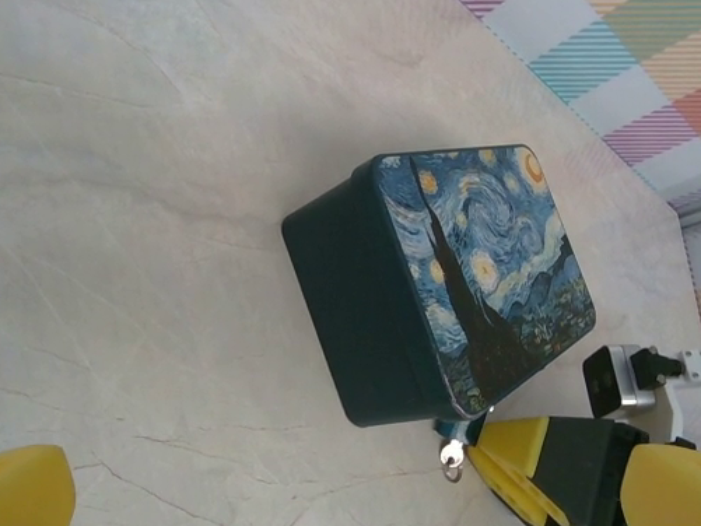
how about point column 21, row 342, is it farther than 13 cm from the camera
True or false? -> true
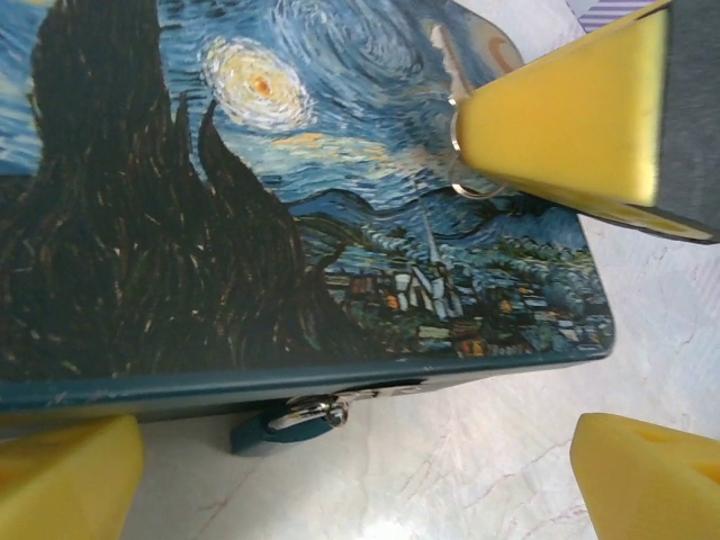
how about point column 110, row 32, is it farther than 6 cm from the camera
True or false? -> true
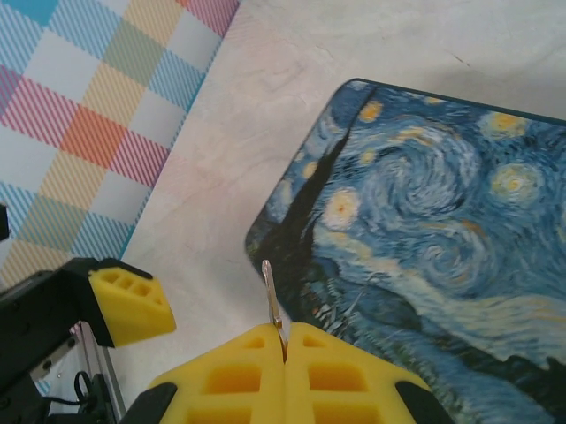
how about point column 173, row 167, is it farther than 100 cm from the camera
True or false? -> false
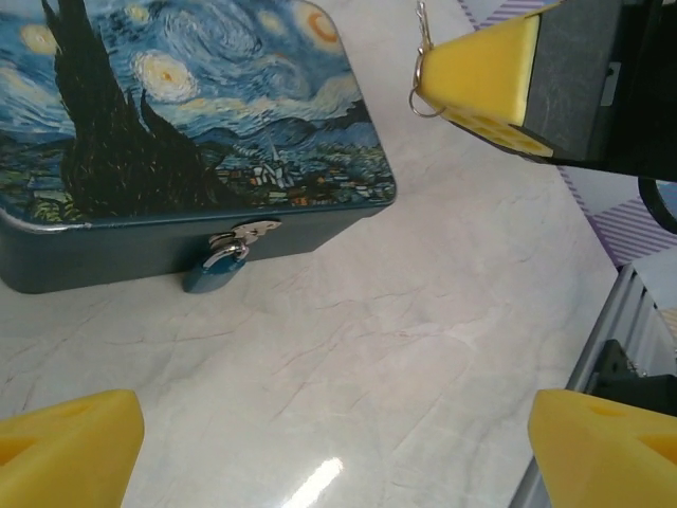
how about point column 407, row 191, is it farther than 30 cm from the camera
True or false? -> true
